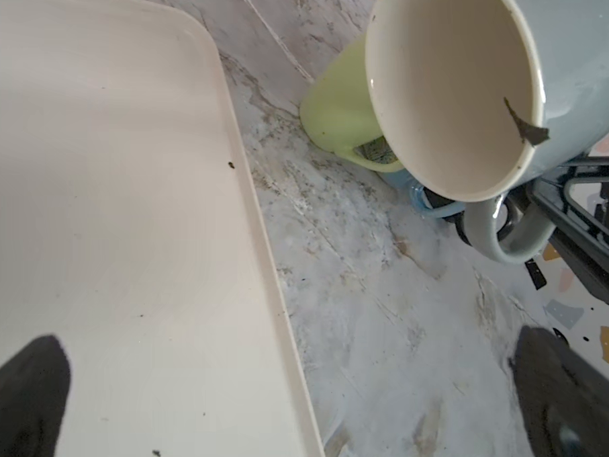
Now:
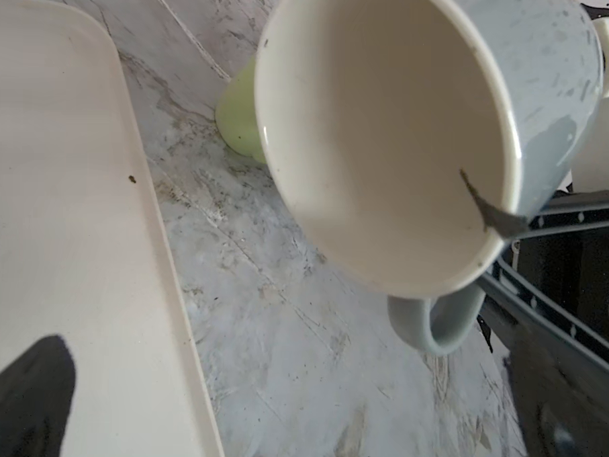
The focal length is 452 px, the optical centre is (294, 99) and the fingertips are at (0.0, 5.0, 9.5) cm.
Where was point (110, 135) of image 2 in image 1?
[211, 125]
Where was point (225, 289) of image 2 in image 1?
[311, 272]
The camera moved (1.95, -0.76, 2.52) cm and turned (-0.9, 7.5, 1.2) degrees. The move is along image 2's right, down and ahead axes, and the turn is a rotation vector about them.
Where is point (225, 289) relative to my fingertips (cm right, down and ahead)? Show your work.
Match in image 1: (311, 272)
Lens distortion: small
With the camera's turn undone = (311, 272) rotated by (0.9, -7.5, -1.2) degrees = (255, 265)
Disparity in x = 255 − 225 = 30 px
Pixels from centre = 255 − 294 = -39 px
Depth = (focal length × move right − pixels from centre × move ahead) / disparity = (452 × 1.95 − (-39) × 2.52) / 30 = (881.4 − (-98.28)) / 30 = 979.68 / 30 = 32.7 cm
Right of the camera ≈ -4.9 cm
Down from the camera ≈ 12.8 cm
From the fingertips = (right, down, depth) − fingertips = (-4.9, 12.8, 32.7) − (0.0, 5.0, 9.5) = (-4.9, 7.8, 23.2) cm
Between the fingers? no
